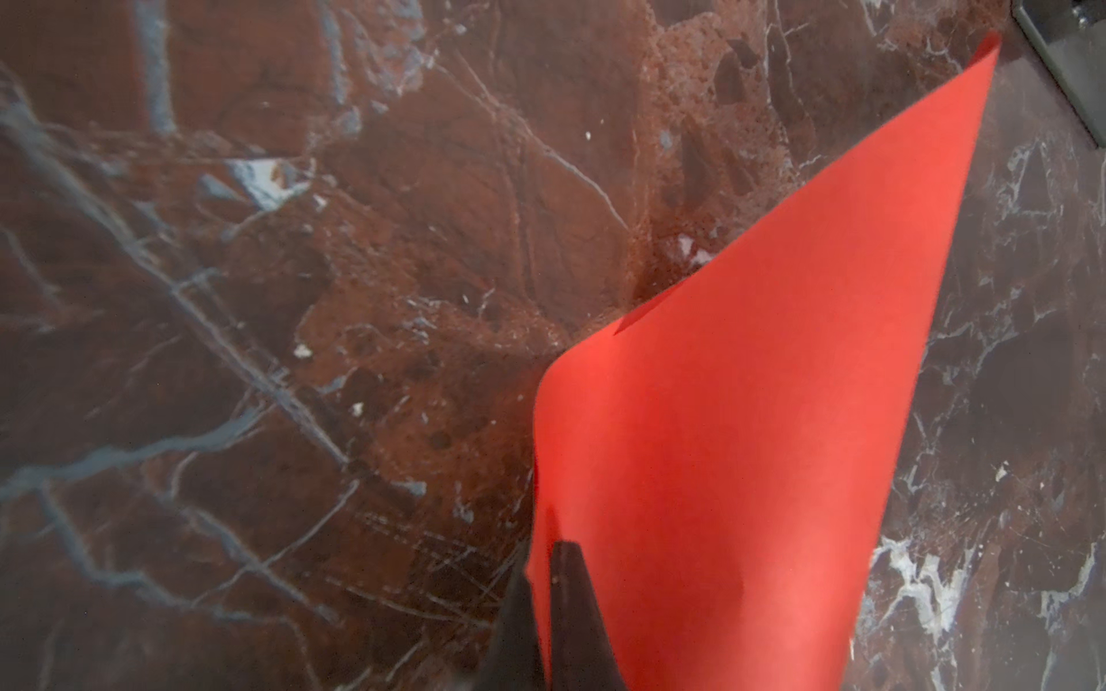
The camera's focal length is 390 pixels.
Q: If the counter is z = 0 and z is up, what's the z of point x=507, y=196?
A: Its height is 0.000m.
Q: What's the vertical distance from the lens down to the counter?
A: It's 0.094m up.
